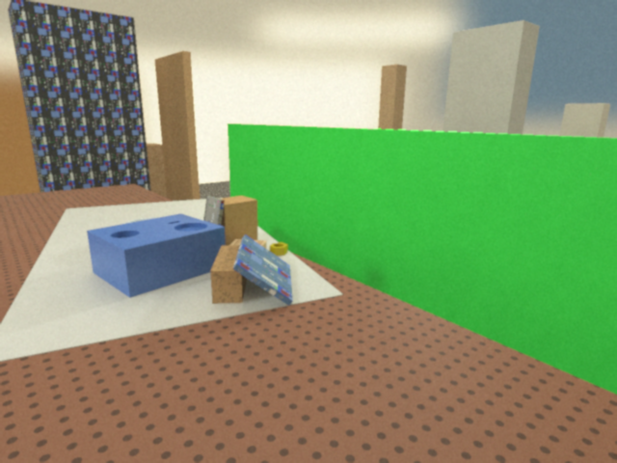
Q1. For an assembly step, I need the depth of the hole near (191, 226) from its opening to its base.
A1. 0.7 cm

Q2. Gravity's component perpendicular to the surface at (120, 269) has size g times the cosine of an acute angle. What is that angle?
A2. 90 deg

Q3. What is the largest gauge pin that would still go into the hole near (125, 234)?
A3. 3.5 cm

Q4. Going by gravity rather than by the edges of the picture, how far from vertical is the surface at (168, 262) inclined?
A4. 0 deg

